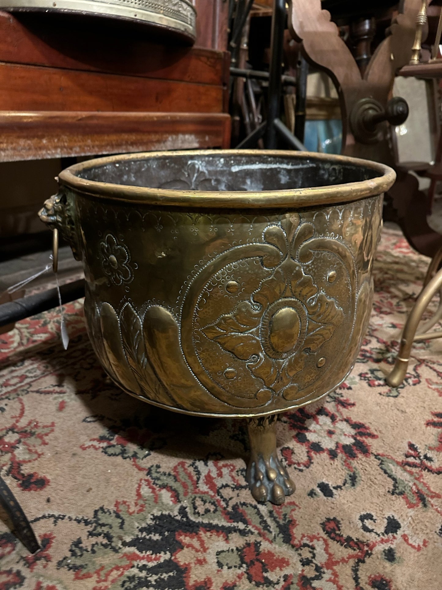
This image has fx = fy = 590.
**Estimate the camera's range to the surface at (255, 323). In metres, please.**
0.640

**Estimate the camera's range to the brass planter at (225, 279). In metres, please.**
0.624

**Estimate the camera's range to the rolled brass rim at (231, 197). In metres, please.**
0.583

**Estimate the camera's range to the white string on tag at (62, 320). In metres, please.**
0.813

**Estimate the camera's range to the surface at (184, 496). In metres, please.**
0.757

